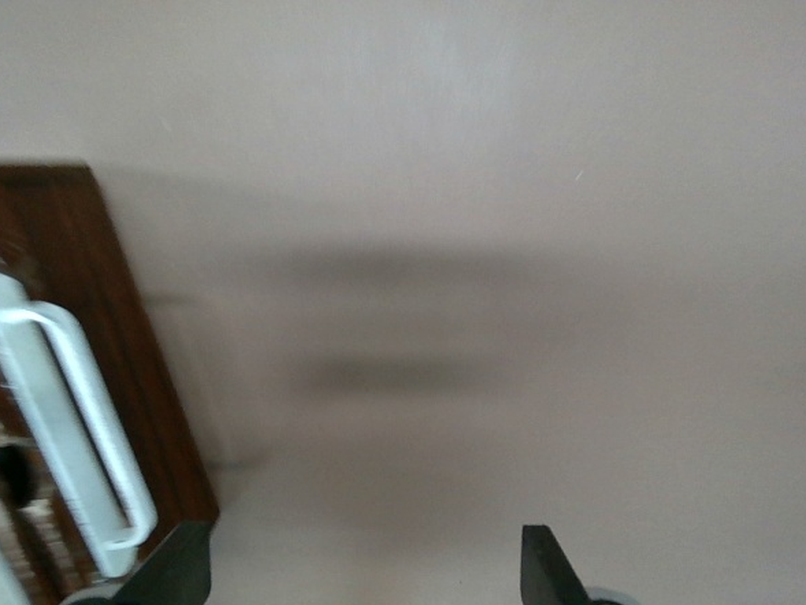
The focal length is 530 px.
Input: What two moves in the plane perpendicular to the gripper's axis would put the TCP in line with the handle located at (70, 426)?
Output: left: 20.3 centimetres, down: 3.7 centimetres
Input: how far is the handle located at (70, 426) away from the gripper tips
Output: 27.4 centimetres
